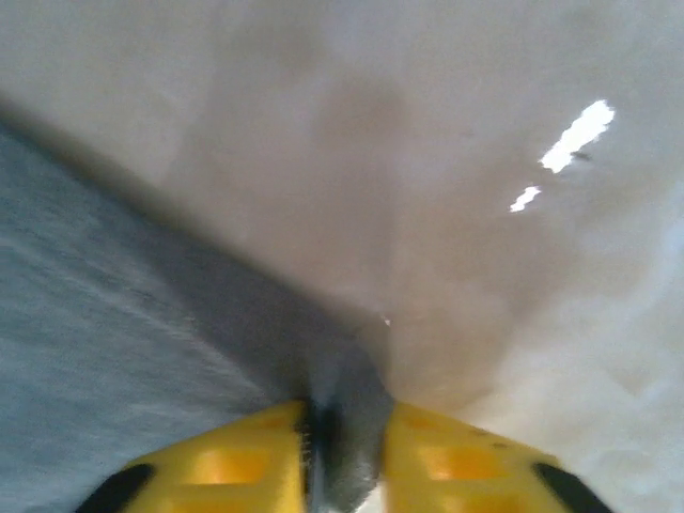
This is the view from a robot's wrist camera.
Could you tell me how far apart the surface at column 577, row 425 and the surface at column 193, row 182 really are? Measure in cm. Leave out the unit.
9.1
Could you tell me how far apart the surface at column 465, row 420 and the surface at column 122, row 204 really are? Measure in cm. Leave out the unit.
8.0
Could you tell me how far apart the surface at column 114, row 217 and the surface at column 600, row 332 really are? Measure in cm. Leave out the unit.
8.8
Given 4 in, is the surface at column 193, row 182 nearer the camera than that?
yes
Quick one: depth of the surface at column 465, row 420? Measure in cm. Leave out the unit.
9.0
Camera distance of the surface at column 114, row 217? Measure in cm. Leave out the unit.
6.9
